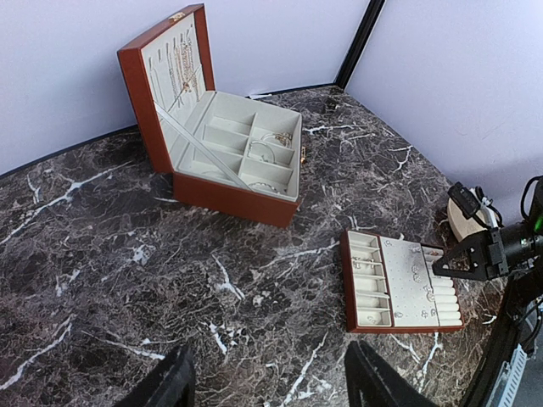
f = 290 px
measured depth of pixel (x=268, y=292) - 14.2 in
pixel (x=473, y=80) camera depth - 22.4 in
pixel (x=153, y=36) vs pixel (x=198, y=85) closest - Pixel (x=153, y=36)
